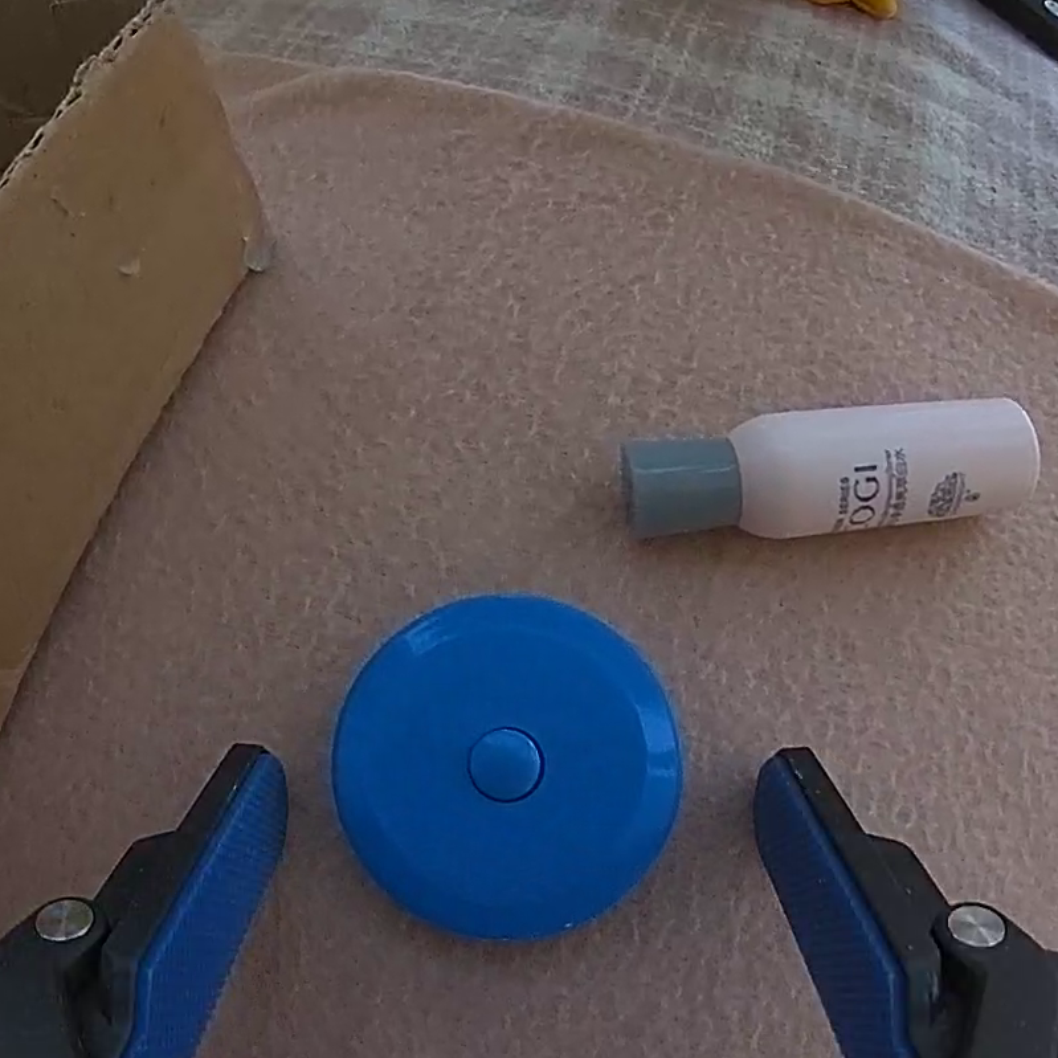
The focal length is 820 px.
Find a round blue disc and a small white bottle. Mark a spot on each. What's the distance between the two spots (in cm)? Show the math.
Round blue disc: at (510, 750), depth ~ 11.0 cm
Small white bottle: at (833, 469), depth ~ 11.8 cm
Offset across the image ~ 6.3 cm
Depth offset = 11.8 - 11.0 = 0.8 cm
Total distance = sqrt(offset across the image**2 + depth offset**2) = sqrt(6.3**2 + 0.8**2) = 6.4 cm
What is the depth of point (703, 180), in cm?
15.8
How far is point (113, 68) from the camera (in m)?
0.088
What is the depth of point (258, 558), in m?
0.134
